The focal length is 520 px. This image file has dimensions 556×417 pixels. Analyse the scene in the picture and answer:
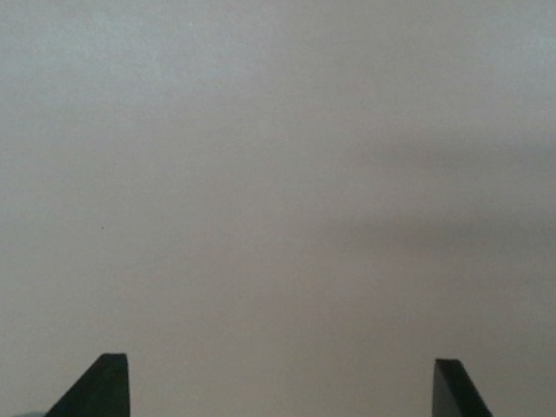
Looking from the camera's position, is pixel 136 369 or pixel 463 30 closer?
pixel 463 30

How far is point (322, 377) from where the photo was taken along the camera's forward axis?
0.649 metres

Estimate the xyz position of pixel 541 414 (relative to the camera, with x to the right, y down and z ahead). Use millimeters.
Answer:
(337, 263, 642)

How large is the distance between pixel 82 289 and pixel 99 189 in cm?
12.6

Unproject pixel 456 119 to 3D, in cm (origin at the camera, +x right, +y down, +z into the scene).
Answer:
(20.5, -10.2, 57.7)

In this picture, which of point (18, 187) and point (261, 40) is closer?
point (261, 40)

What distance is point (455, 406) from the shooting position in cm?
12.4

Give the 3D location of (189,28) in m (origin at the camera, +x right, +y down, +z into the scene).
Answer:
(-0.098, -0.199, 0.574)

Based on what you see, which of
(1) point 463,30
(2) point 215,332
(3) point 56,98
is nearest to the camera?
(1) point 463,30

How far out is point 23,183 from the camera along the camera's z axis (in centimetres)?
61.9

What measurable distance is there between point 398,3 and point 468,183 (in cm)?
22.0

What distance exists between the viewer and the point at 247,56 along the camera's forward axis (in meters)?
0.576

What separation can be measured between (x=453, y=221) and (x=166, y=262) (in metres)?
0.345

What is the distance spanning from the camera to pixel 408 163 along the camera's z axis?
0.591m

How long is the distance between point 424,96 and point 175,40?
0.285 meters

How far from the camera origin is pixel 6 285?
64.5cm

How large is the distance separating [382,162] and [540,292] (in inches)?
9.97

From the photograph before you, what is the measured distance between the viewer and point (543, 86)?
0.564 m

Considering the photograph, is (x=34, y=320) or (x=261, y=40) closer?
(x=261, y=40)

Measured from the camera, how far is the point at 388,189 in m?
0.597

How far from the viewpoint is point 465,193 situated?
23.38 inches

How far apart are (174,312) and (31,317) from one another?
174mm

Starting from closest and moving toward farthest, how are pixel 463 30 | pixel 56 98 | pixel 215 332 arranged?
pixel 463 30, pixel 56 98, pixel 215 332
